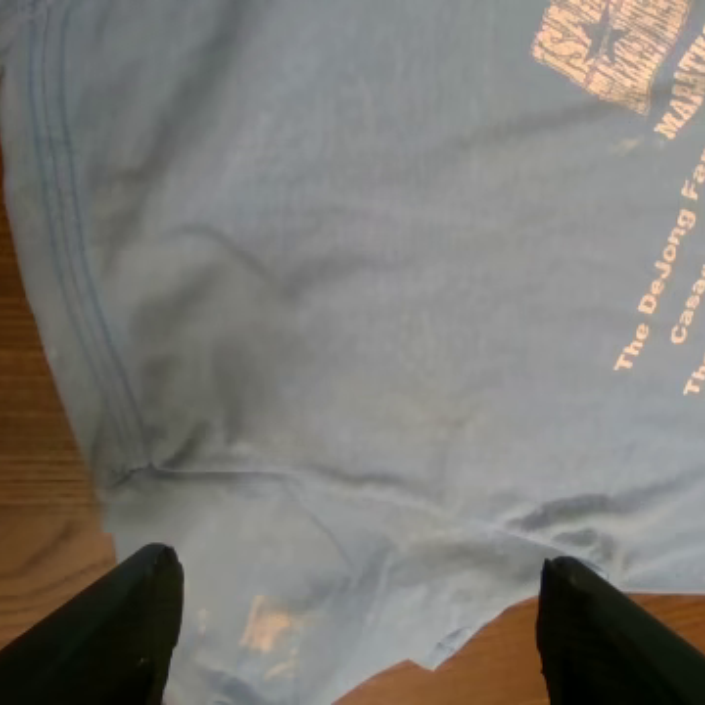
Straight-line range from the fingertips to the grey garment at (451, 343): 15.6 cm.
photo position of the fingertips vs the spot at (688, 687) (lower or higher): Higher.
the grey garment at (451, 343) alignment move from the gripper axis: 3.3 cm to the right, 3.1 cm down.
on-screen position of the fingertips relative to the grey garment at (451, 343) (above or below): Below.
